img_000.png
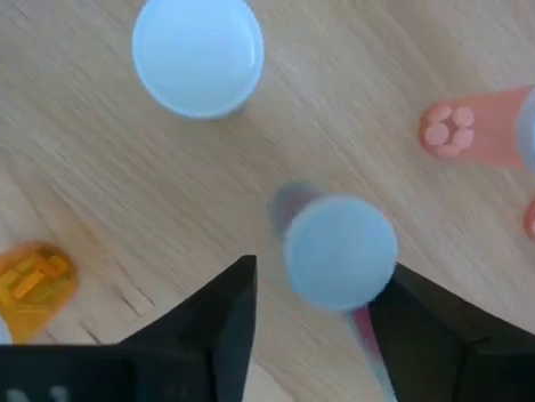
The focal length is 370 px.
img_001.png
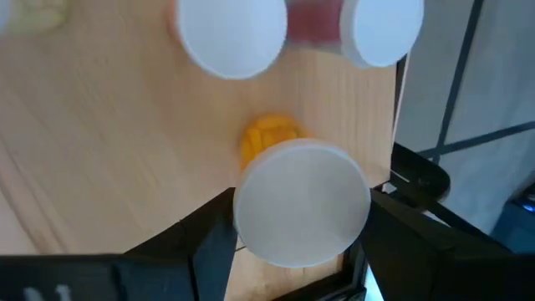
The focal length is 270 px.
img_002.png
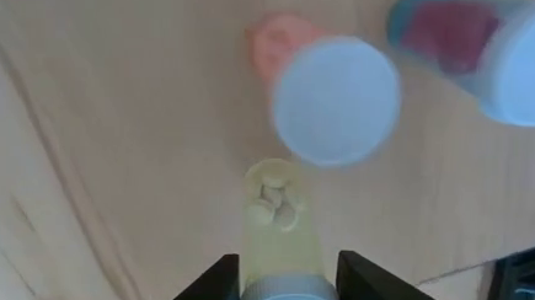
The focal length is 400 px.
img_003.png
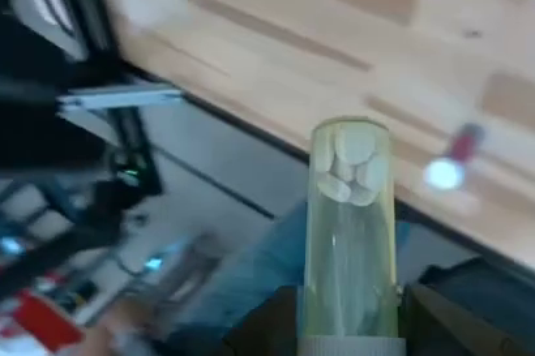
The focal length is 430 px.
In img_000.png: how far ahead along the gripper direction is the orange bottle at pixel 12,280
37 millimeters
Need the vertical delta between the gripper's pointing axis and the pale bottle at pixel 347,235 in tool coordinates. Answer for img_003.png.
up: 18 millimeters
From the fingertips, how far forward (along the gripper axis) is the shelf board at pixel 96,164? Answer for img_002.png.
95 millimeters
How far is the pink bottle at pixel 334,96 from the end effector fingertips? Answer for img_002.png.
50 millimeters
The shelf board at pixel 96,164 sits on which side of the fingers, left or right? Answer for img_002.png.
left
